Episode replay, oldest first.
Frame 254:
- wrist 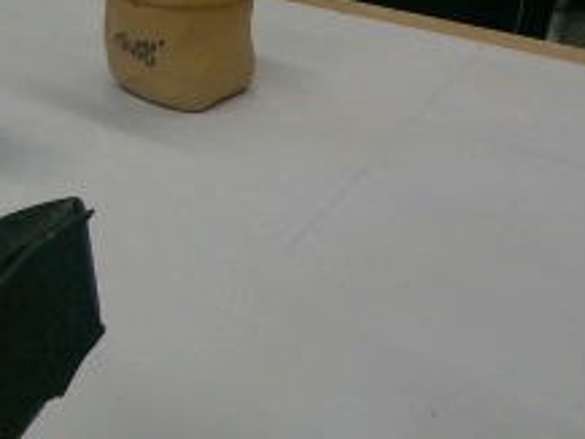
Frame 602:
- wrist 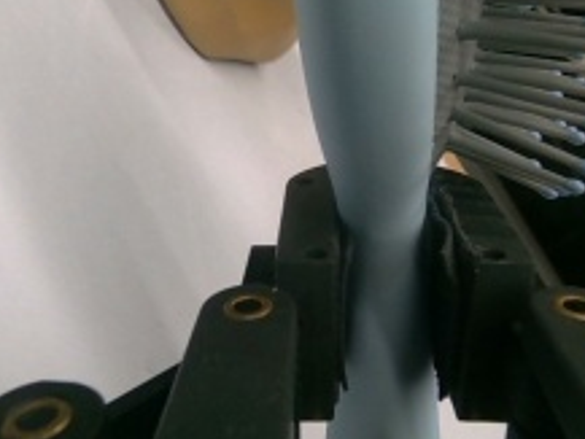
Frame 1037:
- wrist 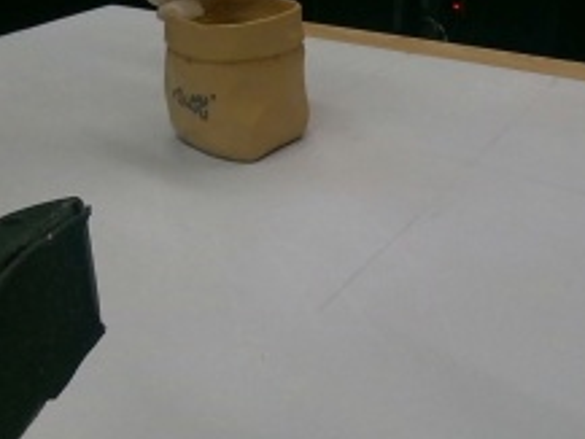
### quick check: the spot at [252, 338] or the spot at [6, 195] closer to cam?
spot at [252, 338]

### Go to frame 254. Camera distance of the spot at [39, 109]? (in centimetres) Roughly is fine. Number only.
32

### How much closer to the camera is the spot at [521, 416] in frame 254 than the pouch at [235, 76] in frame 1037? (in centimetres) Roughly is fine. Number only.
13

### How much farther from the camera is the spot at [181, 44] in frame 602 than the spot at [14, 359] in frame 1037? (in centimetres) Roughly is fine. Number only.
18

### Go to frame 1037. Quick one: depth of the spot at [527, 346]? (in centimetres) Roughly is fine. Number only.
20

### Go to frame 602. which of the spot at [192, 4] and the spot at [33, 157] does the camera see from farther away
spot at [192, 4]

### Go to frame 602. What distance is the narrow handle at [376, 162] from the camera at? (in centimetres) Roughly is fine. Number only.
8

